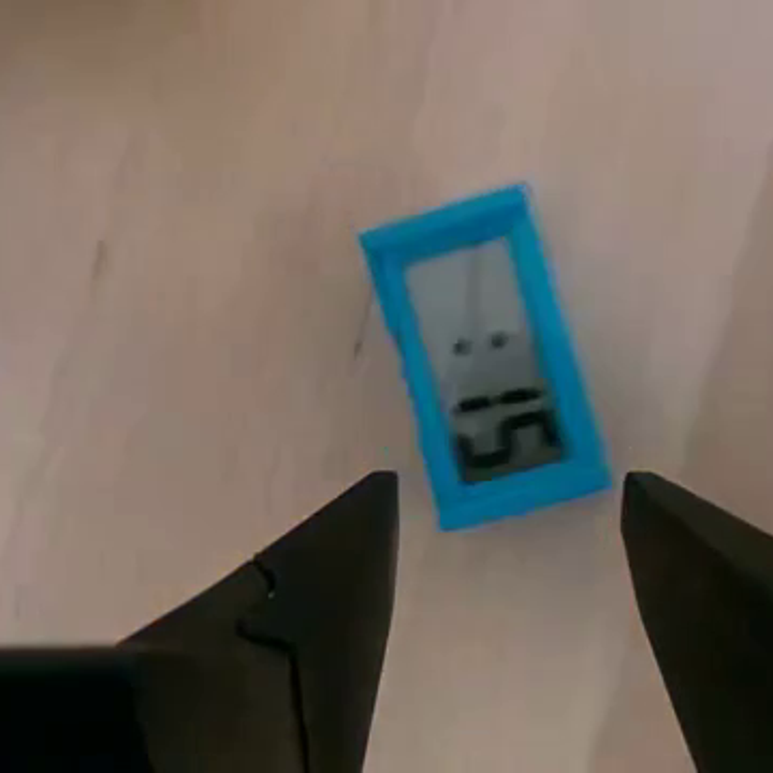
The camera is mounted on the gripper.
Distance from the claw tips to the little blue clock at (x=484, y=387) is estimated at 3.5 centimeters.
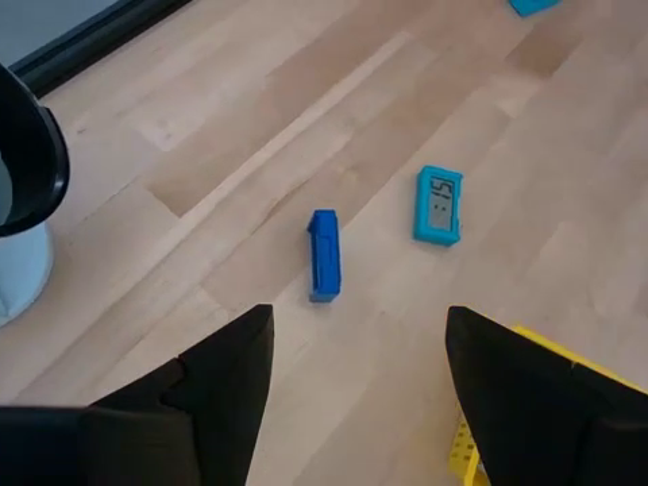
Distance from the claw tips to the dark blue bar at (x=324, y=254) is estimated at 20.6 centimeters.
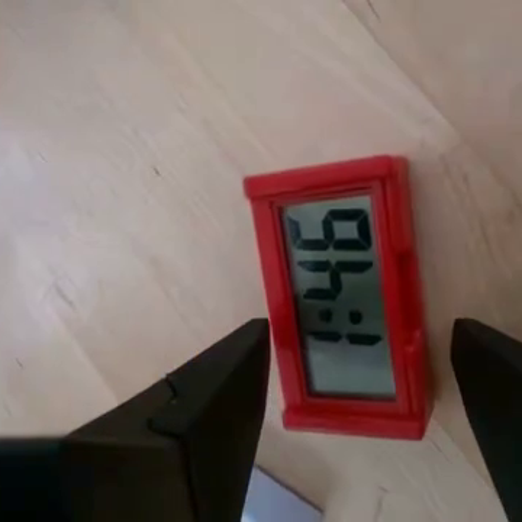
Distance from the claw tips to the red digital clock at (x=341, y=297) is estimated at 1.2 centimeters.
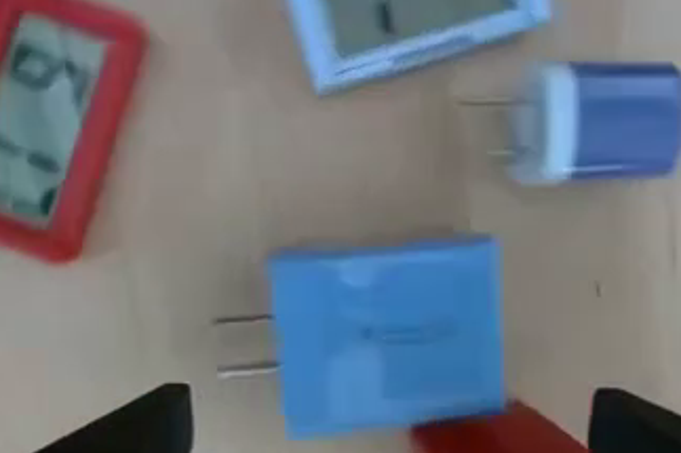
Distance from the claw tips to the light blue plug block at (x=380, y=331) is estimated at 5.3 centimeters.
